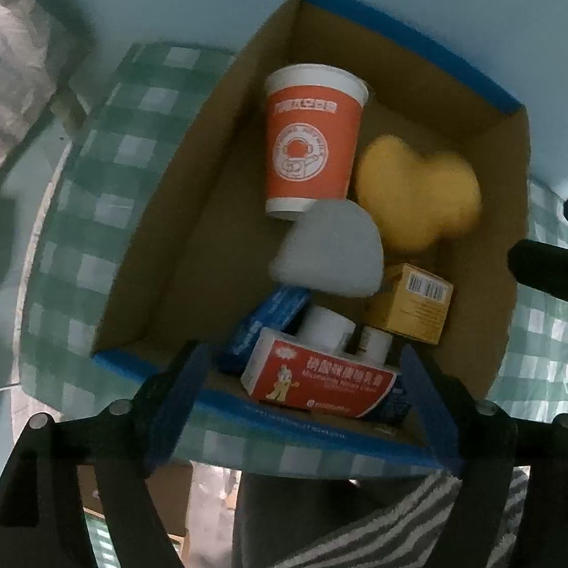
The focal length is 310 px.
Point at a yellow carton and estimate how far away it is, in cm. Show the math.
Pixel: (411, 304)
Edge pixels: (398, 335), (421, 268)
Size in the image = √((421 - 398)² + (335 - 268)²) = 71 px
Real size ≈ 5.2 cm
Distance from the camera = focal length × real size / size in the image = 310 × 5.2 / 71 = 22.7 cm
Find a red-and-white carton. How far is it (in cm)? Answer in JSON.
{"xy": [319, 381], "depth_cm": 17.5}
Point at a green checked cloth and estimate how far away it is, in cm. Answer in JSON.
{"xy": [100, 202], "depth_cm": 21.9}
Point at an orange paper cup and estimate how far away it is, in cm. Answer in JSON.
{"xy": [312, 147], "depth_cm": 20.0}
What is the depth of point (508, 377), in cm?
29.1
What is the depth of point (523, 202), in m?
0.181
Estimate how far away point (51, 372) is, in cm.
19.0
